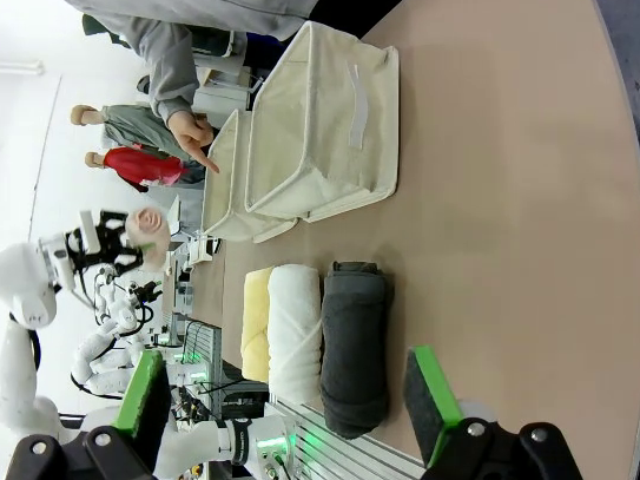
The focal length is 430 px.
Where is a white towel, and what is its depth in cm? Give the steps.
Location: (295, 327)
Opposite edges: (294, 265), (294, 402)
Span in pixels = 402 - 265 = 137 px
Real span ≈ 21.1 cm
Distance from the camera = focal length · real span / span in pixels = 430 · 21.1 / 137 = 66.2 cm
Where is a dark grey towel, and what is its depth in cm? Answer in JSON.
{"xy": [355, 386], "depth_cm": 46.8}
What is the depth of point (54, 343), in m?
4.763
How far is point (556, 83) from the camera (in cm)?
30.6
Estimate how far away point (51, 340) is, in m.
4.745
